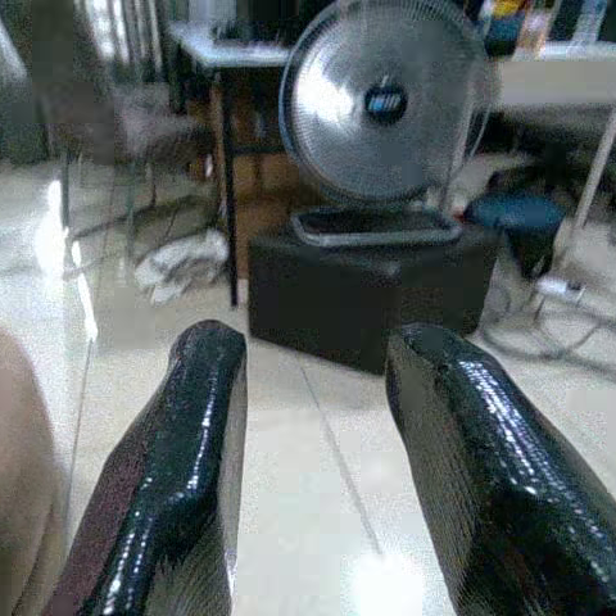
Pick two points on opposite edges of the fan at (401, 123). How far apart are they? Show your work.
Actual span ≈ 44.3 cm
Opposite edges: (280, 123), (484, 123)
Apparent span = 484 - 280 = 204 px
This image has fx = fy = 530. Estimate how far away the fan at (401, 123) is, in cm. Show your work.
Depth = focal length × actual span / apparent span = 530 × 44.3 / 204 = 115.1 cm
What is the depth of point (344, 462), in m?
1.03
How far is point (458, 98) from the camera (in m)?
1.09
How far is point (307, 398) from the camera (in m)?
1.18
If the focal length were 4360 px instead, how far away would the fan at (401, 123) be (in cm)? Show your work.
Depth = focal length × actual span / apparent span = 4360 × 44.3 / 204 = 946.8 cm
